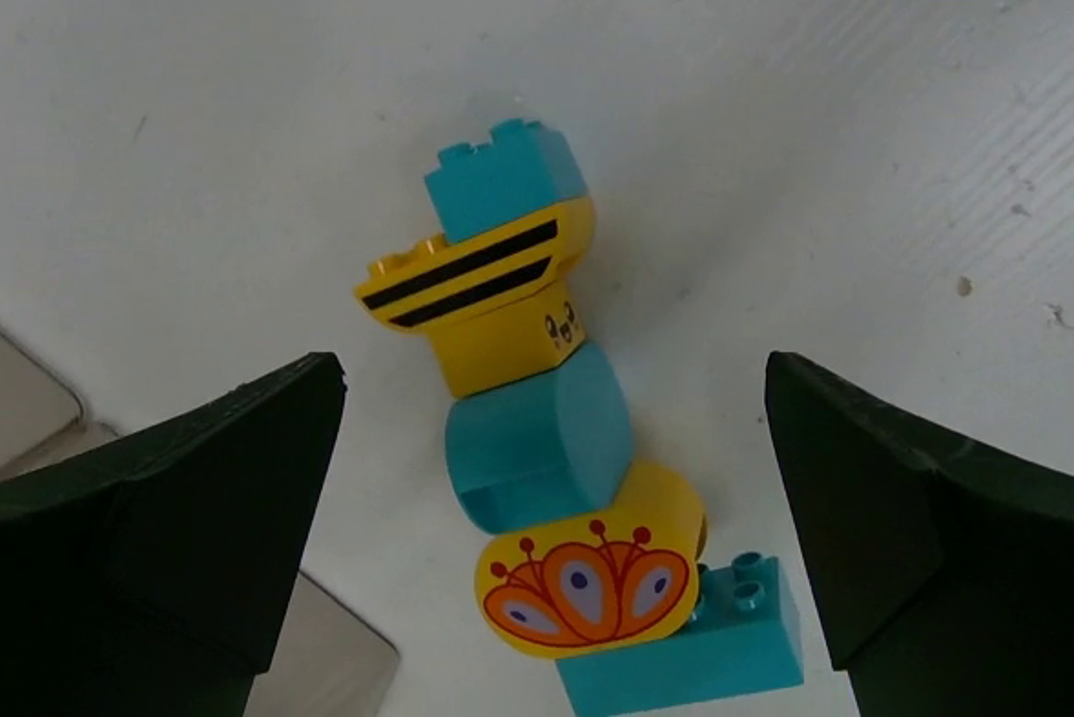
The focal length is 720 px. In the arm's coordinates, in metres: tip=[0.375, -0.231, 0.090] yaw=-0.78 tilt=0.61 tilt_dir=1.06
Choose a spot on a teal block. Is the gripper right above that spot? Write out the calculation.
Teal block: at (540, 444)
Going straight down, the gripper lands at: (598, 273)
Offset right in the picture ≈ -0.006 m
Offset up in the picture ≈ -0.027 m
Picture right, in the arm's axes = (cos(yaw), sin(yaw)) = (cos(-0.78), sin(-0.78)) = (0.711, -0.703)
Picture up, in the arm's axes = (-sin(yaw), cos(yaw)) = (0.703, 0.711)
Move = offset right * picture right + offset up * picture up = -0.006 * (0.711, -0.703) + (-0.027) * (0.703, 0.711) = (-0.023, -0.015) m
New position = tip + move = (0.375, -0.231) + (-0.023, -0.015) = (0.352, -0.246) m
Length of the move = sqrt((-0.023)^2 + (-0.015)^2) = 0.027 m
Lined up (within 0.02 m)? 0.027 >= 0.02, so no
